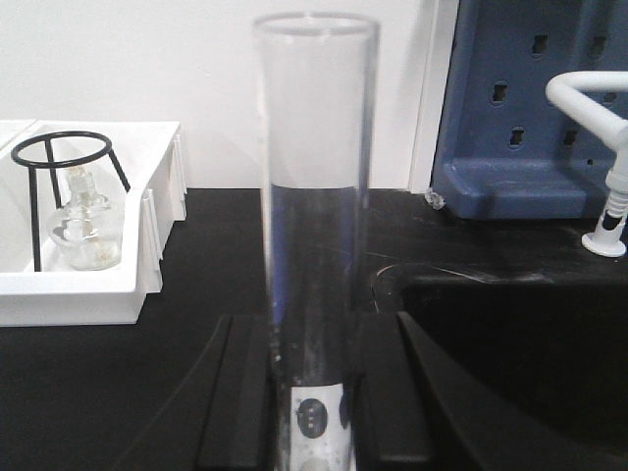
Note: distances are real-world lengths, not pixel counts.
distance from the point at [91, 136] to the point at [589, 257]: 0.527 metres
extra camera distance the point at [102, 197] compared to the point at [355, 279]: 0.381 metres
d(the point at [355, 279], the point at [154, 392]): 0.317 metres
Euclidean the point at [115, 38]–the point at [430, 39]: 0.364 metres
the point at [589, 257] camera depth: 0.525 metres
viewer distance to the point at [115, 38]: 0.560 metres
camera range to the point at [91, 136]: 0.471 metres
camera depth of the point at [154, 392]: 0.361 metres
